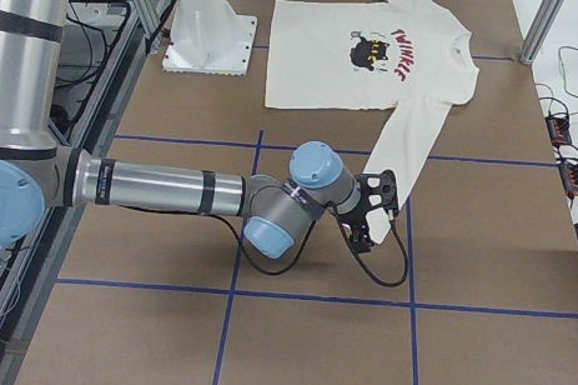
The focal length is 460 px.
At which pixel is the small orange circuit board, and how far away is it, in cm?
(557, 125), 138.1 cm
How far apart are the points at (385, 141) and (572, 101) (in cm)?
69.3
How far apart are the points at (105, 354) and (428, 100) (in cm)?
102.4
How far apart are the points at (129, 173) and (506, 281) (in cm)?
82.2
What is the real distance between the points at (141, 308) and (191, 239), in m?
0.182
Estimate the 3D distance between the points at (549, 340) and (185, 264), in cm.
80.7
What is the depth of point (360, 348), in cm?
95.5
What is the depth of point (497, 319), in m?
0.989
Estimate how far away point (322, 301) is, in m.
1.009
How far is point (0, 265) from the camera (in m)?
1.804
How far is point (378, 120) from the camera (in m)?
1.309
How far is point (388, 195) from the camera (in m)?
0.820
